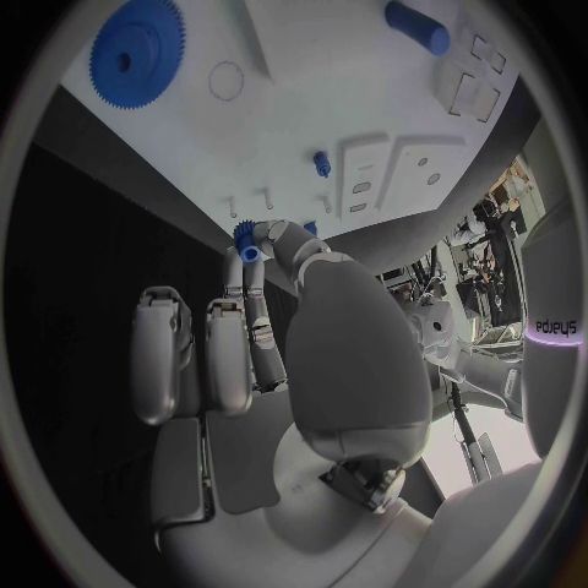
foreground pick, the point at (216, 235) vs the point at (229, 159) ... the point at (229, 159)
farthest of the point at (330, 240) and the point at (287, 210) ... the point at (330, 240)
the point at (293, 129) z distance from camera ... 109 mm
distance camera to the point at (408, 184) ... 173 mm
